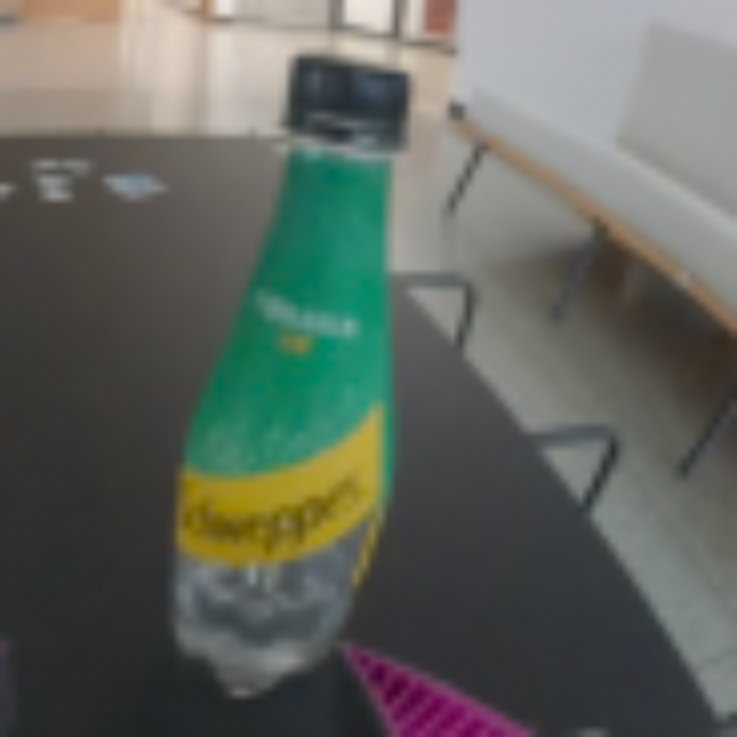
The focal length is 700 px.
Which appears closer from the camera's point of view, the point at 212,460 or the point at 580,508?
the point at 212,460

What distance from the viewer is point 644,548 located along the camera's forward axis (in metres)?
0.979

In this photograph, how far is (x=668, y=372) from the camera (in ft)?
5.136

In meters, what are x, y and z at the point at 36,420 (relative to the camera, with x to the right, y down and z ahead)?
(-0.174, 0.027, 0.340)

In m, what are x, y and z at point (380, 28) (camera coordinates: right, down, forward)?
(0.312, -3.456, 6.629)

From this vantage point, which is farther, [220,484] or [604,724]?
[604,724]

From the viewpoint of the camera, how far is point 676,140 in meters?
1.963

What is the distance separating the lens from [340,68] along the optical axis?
149 millimetres

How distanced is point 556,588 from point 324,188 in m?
0.243

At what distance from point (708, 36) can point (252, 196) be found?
182.8 cm

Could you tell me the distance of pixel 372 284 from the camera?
0.174 meters

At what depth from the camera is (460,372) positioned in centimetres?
49.0

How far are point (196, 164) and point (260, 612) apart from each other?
0.695 m

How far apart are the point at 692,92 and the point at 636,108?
0.922 feet

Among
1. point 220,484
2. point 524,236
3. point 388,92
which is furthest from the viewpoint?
point 524,236

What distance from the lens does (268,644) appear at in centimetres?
22.3

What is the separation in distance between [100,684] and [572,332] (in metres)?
1.535

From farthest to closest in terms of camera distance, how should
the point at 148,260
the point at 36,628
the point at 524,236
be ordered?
1. the point at 524,236
2. the point at 148,260
3. the point at 36,628

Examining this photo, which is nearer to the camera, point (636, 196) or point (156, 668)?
point (156, 668)

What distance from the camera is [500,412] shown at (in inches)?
17.99

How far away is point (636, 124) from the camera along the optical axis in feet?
7.025

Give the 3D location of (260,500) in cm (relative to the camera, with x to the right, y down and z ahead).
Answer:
(-2.9, 3.6, 18.7)

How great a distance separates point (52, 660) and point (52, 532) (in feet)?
0.230
